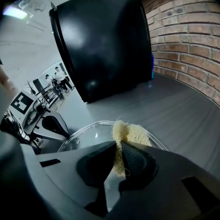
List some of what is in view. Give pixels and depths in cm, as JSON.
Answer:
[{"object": "single yellow fibre scrubber", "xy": [130, 131], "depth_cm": 11.2}]

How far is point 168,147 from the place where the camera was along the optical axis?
0.305 feet

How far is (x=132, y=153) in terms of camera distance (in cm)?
7.2

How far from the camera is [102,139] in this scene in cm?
16.3

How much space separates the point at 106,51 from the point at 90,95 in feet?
0.654

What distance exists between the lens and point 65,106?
1.330 ft

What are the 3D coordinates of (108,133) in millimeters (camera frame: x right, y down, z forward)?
(-6, 64, 170)

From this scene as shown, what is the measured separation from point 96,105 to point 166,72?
1.743ft

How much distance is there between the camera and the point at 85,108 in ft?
0.996

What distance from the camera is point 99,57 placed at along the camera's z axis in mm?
209

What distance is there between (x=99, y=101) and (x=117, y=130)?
217mm

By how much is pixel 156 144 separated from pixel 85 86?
0.321 meters

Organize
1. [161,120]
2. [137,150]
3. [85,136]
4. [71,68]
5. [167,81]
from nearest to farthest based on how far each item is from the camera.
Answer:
[137,150]
[161,120]
[85,136]
[71,68]
[167,81]

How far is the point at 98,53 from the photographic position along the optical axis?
199 mm

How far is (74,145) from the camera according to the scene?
17.1cm

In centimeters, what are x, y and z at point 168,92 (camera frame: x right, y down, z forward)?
(25.8, -8.0, 21.1)

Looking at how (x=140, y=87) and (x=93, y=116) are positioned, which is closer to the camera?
(x=93, y=116)

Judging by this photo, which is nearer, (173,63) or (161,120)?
(161,120)
